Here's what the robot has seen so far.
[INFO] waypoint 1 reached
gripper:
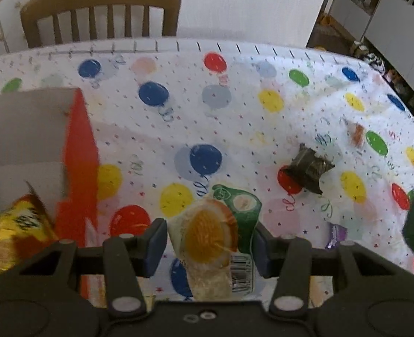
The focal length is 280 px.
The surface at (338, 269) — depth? approximately 8.0 cm
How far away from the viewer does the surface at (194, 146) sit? approximately 33.5 cm
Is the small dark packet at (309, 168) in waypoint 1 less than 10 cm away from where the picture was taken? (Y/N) N
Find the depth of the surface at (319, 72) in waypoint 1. approximately 47.9 cm
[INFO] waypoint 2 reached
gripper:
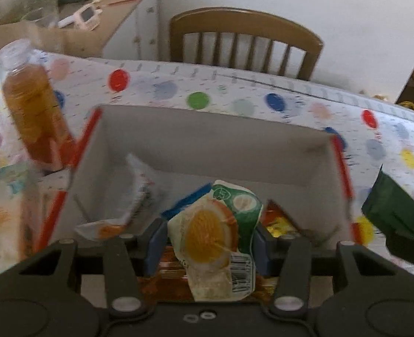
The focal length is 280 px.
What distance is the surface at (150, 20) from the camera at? approximately 87.1 cm
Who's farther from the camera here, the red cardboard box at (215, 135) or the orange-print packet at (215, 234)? the red cardboard box
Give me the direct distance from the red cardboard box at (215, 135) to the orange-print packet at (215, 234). approximately 19.2 cm
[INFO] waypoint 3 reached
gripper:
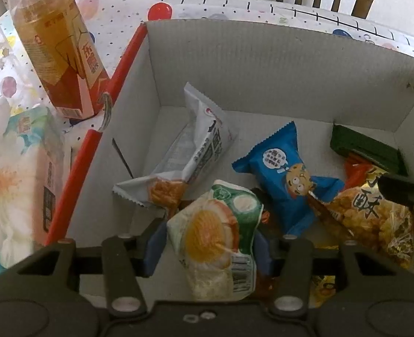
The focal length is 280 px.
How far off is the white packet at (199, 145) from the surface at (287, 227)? approximately 9.3 cm
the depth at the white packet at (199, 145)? approximately 20.8 cm
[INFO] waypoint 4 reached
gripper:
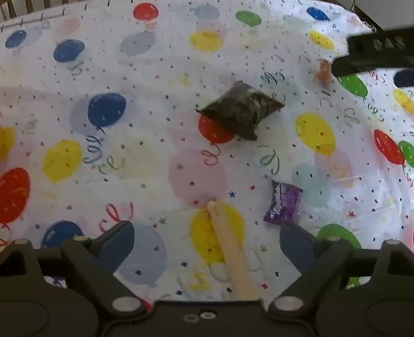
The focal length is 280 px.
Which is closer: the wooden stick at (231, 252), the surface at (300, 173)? the wooden stick at (231, 252)
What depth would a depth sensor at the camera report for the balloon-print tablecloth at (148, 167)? approximately 21.6 cm
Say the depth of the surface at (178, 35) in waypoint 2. approximately 70.6 cm
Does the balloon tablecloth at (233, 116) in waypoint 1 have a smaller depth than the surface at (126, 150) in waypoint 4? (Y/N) N
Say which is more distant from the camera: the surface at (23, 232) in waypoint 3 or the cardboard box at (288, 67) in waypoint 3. the cardboard box at (288, 67) in waypoint 3
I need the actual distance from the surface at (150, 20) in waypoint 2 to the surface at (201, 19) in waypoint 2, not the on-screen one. approximately 29.4 cm
